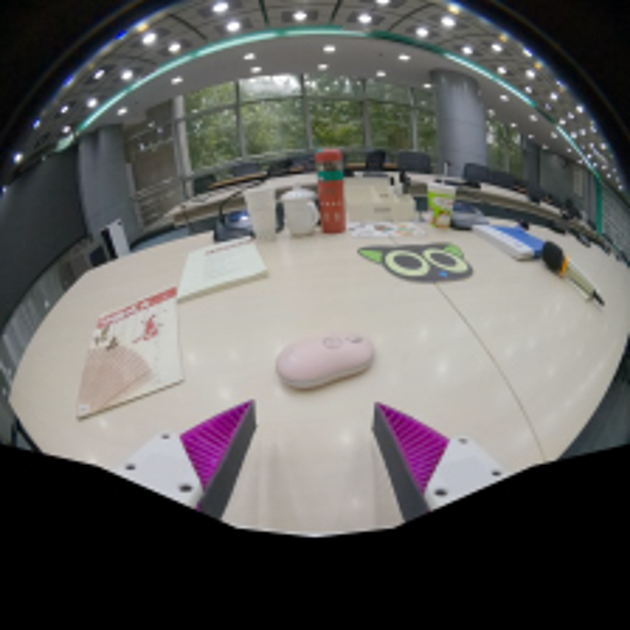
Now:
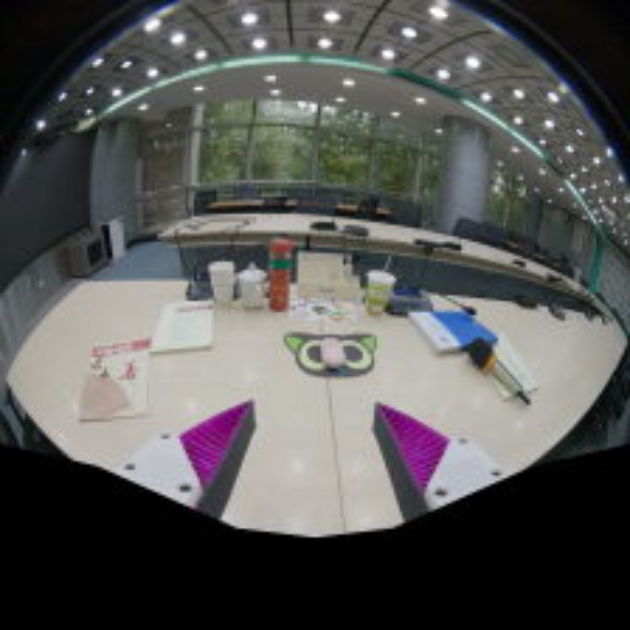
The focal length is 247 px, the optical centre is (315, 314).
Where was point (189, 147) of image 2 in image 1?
[178, 139]
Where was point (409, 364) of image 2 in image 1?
[501, 267]
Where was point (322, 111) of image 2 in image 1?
[304, 83]
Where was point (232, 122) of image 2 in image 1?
[216, 107]
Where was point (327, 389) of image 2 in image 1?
[441, 293]
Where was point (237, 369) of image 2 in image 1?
[313, 290]
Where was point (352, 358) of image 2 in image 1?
[447, 263]
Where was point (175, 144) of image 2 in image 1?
[161, 143]
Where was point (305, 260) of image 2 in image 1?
[350, 184]
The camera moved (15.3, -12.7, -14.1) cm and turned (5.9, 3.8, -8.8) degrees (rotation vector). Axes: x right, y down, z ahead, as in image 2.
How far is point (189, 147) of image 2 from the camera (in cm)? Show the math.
Match in image 1: (178, 139)
Lens distortion: too large to triangulate
Depth by eye ≈ 376.1 cm
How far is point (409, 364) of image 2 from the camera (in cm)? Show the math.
Match in image 1: (501, 267)
Lens distortion: too large to triangulate
Depth by eye ≈ 60.2 cm
